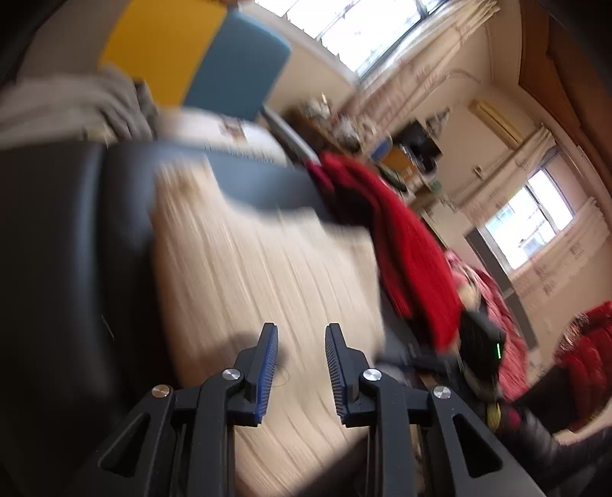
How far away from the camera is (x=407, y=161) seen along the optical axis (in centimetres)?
193.3

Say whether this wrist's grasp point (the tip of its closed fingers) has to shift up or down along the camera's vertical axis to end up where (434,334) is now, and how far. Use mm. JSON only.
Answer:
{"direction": "down", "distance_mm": 100}

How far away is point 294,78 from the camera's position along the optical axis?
3.472 feet

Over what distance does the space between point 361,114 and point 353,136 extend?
0.457 meters

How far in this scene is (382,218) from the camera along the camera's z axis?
0.484 meters

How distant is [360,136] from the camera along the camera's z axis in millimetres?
1341

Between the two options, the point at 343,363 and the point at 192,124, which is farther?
the point at 192,124

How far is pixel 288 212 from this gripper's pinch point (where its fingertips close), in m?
0.317

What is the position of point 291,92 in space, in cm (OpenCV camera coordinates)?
(-5.7, -104.4, 113.7)

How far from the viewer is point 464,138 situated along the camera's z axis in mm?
2095

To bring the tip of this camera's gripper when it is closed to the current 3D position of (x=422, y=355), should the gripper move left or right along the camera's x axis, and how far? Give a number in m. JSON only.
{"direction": "right", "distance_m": 0.107}

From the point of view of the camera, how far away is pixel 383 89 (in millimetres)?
1212

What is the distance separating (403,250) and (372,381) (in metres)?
0.429

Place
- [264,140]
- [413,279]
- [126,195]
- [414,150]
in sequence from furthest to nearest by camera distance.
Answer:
[414,150] → [264,140] → [413,279] → [126,195]

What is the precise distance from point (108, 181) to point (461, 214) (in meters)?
3.064

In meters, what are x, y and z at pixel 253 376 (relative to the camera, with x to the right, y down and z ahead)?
(-0.017, 0.039, 0.077)

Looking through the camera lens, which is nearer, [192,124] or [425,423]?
[425,423]

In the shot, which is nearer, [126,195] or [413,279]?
[126,195]

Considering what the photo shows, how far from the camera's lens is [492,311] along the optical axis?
1477 mm

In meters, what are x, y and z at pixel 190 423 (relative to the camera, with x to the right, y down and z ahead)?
(-0.039, 0.056, 0.064)

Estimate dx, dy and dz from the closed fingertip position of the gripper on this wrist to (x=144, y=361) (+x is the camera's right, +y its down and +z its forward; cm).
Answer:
(-12.7, 4.2, 2.1)

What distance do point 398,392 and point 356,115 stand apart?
5.807 ft

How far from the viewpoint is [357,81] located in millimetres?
1284

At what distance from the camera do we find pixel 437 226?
249.2cm

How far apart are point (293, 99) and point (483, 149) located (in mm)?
2460

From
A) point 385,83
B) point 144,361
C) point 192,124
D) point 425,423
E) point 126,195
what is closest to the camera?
point 425,423

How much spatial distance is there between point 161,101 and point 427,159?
2.509 metres
